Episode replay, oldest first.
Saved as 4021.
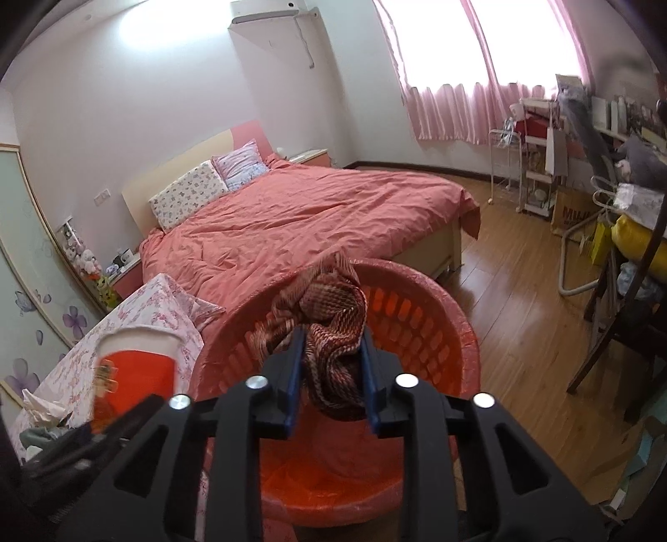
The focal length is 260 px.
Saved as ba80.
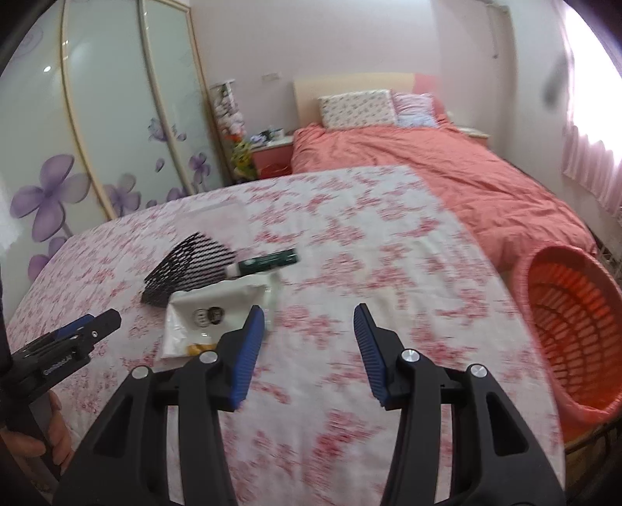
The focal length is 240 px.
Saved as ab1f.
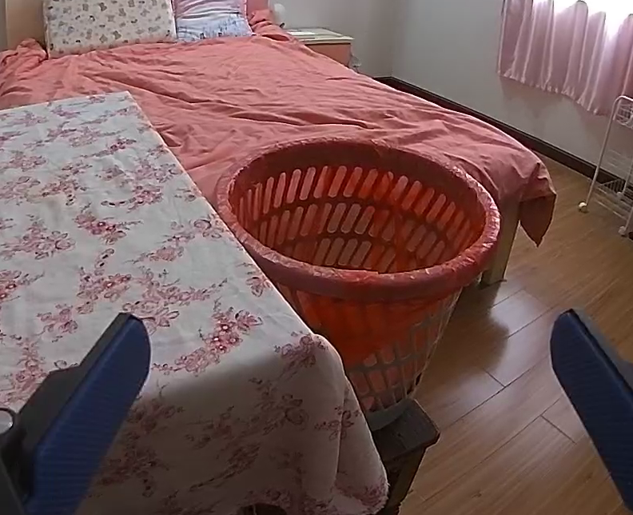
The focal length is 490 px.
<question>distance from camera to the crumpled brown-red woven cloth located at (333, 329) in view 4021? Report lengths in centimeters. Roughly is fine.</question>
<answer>approx. 11 centimetres</answer>
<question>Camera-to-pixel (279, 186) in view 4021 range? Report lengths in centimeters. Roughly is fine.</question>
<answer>approx. 167 centimetres</answer>
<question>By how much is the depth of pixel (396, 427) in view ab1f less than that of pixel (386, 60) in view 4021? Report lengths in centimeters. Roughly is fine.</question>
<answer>129 centimetres</answer>
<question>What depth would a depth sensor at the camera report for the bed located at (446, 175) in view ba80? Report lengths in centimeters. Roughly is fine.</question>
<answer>approx. 101 centimetres</answer>
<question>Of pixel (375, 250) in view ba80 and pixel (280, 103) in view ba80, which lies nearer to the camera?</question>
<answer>pixel (375, 250) in view ba80</answer>
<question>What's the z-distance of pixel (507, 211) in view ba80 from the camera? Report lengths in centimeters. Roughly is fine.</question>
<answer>approx. 68 centimetres</answer>
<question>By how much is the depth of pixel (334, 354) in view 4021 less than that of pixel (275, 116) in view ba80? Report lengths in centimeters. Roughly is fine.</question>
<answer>201 centimetres</answer>
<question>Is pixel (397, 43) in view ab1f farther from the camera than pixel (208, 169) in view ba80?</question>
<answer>yes</answer>
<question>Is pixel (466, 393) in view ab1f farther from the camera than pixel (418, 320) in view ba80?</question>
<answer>yes</answer>
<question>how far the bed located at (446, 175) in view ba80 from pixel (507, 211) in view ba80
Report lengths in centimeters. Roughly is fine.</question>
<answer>approx. 41 centimetres</answer>
